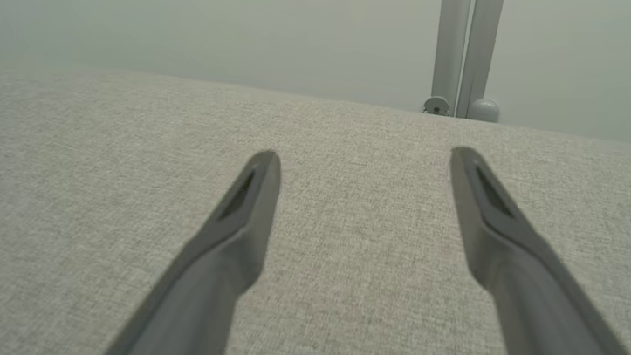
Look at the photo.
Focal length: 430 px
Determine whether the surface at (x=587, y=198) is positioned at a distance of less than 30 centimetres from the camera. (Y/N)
Y
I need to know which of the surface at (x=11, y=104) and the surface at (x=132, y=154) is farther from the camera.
surface at (x=11, y=104)
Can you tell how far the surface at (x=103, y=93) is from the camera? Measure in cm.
33.8
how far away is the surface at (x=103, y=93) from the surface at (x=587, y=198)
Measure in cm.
33.9
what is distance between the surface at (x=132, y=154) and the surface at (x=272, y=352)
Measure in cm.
15.6
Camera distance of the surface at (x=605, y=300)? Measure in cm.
16.7
